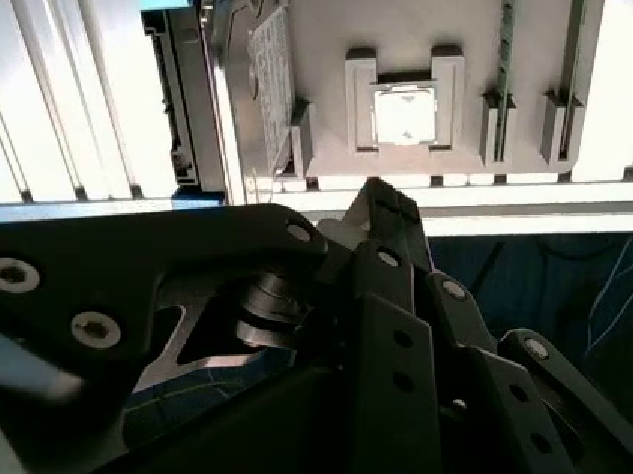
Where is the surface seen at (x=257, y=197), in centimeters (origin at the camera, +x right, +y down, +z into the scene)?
(-2.4, -1.6, 24.9)

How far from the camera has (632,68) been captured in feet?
1.08

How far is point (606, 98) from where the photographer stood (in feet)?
1.11

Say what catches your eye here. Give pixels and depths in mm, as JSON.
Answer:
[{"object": "disk", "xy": [258, 71], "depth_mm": 252}]

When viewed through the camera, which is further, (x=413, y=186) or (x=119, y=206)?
(x=119, y=206)

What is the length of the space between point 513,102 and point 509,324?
1.18m

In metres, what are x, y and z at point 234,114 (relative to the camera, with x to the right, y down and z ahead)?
(-0.029, -0.043, 0.216)

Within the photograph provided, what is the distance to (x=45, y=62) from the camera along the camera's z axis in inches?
14.42

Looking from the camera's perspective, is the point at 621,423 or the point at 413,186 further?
the point at 413,186

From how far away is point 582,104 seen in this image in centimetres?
32.2

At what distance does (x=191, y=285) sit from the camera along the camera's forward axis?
97 millimetres

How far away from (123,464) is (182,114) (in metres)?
0.16

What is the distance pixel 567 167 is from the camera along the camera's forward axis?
13.61 inches

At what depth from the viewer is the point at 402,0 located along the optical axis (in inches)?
12.58

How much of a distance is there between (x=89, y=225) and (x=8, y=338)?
0.086ft

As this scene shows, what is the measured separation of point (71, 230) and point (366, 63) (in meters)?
0.27

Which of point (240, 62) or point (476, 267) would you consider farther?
point (476, 267)

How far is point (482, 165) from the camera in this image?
362mm
